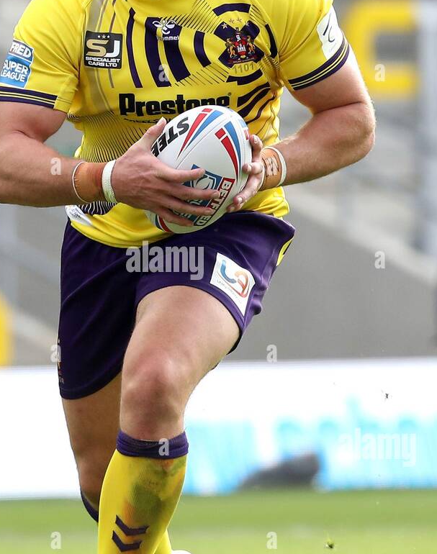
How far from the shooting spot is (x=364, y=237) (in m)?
15.1

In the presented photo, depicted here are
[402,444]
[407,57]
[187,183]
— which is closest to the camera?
[187,183]

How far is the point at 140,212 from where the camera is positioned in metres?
5.38

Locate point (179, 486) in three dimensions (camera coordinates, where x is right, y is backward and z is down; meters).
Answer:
(-0.11, -5.01, 0.59)

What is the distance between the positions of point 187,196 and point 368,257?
10.1m

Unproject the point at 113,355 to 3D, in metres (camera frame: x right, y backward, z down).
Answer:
(-0.32, -5.49, 0.24)

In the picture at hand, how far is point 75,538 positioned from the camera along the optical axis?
9.94 metres

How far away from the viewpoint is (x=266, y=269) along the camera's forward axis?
5363 millimetres

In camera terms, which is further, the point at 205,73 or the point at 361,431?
the point at 361,431

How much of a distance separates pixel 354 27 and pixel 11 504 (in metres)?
5.18

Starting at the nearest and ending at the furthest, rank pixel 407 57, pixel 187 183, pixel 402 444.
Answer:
pixel 187 183
pixel 402 444
pixel 407 57

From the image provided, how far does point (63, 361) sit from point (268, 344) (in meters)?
9.19

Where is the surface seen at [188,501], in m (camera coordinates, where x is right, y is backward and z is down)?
(-0.19, -11.39, 1.43)

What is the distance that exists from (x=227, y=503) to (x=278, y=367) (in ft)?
3.10

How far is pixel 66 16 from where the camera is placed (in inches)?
203

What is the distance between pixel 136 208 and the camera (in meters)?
5.06

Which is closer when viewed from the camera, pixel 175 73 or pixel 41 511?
pixel 175 73

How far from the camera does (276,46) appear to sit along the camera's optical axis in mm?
5241

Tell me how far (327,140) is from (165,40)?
1.86ft

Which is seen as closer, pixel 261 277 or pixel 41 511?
pixel 261 277

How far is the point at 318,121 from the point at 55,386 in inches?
244

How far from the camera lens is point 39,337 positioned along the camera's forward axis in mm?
14724

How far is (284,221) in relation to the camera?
559cm
